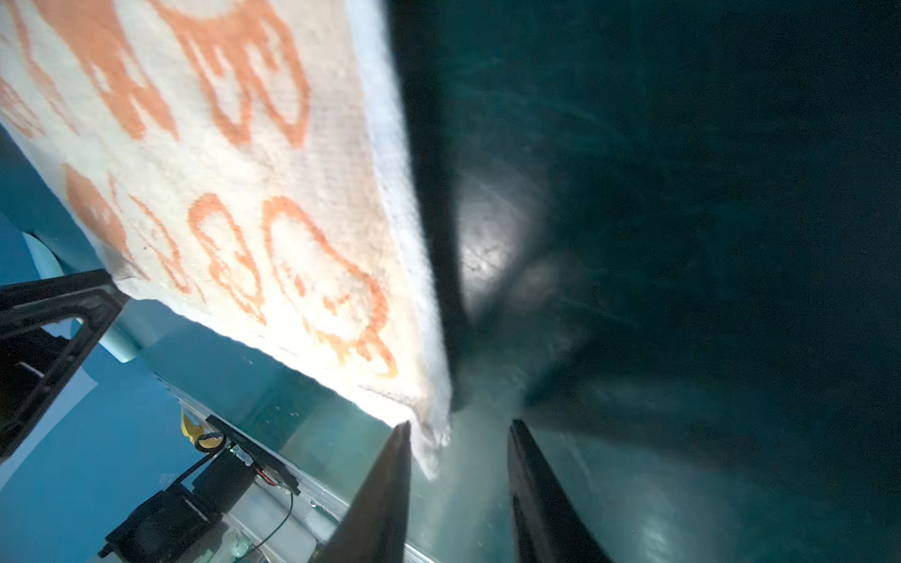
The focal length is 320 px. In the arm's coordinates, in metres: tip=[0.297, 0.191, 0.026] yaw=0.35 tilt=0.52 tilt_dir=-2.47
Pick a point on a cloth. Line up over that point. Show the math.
Cloth: at (204, 122)
Going straight down, the gripper lands at: (469, 400)
Offset right in the picture ≈ -0.074 m
Offset up in the picture ≈ 0.076 m
Picture right, in the arm's axes = (cos(yaw), sin(yaw)) = (cos(0.35), sin(0.35)) = (0.939, 0.343)
Picture up, in the arm's axes = (-sin(yaw), cos(yaw)) = (-0.343, 0.939)
Move = offset right × picture right + offset up × picture up = -0.074 × (0.939, 0.343) + 0.076 × (-0.343, 0.939) = (-0.096, 0.046) m
New position = tip + move = (0.297, 0.191) + (-0.096, 0.046) = (0.201, 0.237) m
Distance to move = √((-0.096)² + 0.046²) = 0.106 m
Lined up before the move (within 0.02 m)? 0.106 ≥ 0.02, so no
